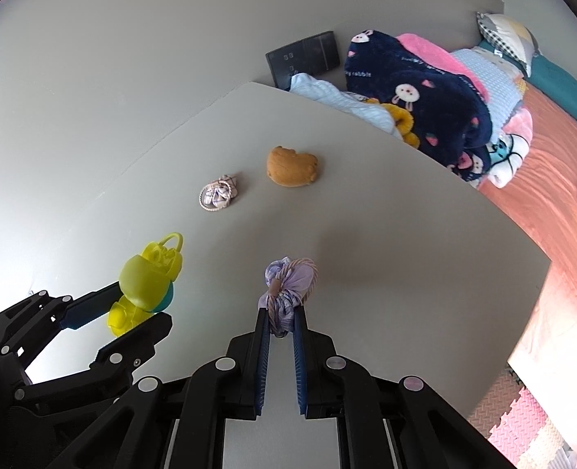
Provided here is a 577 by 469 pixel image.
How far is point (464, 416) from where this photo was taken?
0.347 feet

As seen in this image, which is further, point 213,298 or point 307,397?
point 213,298

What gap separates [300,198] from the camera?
0.731ft

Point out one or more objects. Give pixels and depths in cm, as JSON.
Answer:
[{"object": "purple pouch", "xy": [288, 291], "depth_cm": 11.8}, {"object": "checked pouch", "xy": [217, 193], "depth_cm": 23.6}, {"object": "counter", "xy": [404, 243], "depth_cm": 18.0}]

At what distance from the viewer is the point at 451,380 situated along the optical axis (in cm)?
12.3

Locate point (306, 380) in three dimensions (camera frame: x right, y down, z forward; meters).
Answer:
(0.006, 0.046, 0.069)

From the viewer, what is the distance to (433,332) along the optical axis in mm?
144

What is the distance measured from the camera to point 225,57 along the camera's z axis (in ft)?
1.067

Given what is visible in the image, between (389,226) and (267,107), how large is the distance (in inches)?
9.34

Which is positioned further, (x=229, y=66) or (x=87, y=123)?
(x=229, y=66)

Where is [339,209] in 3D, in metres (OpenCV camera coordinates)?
(0.043, -0.021, 0.208)

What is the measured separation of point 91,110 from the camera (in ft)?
0.799

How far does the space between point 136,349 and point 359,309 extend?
14.4 centimetres

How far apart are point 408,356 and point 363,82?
450 millimetres

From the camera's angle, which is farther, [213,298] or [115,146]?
[115,146]

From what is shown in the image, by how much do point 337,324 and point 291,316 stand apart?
64 millimetres

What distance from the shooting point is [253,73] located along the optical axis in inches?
14.68

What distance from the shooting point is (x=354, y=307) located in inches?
6.52
